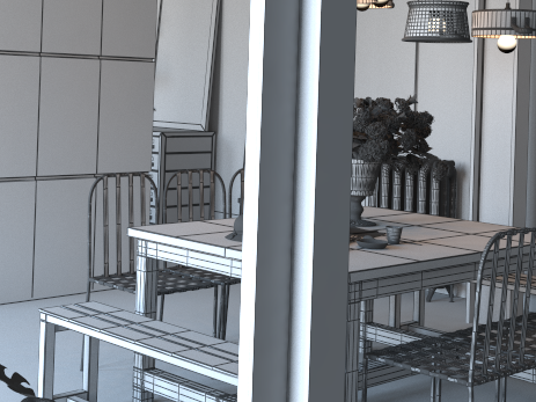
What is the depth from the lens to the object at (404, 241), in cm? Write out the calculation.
Opposite edges: (388, 243), (425, 241)
Actual span across the view ≈ 15.8 cm
Span in pixels = √((425 − 388)² + (243 − 241)²) = 37 px
Focal length ≈ 1030 px
Depth = focal length × actual span / span in pixels = 1030 × 15.8 / 37 = 439.8 cm
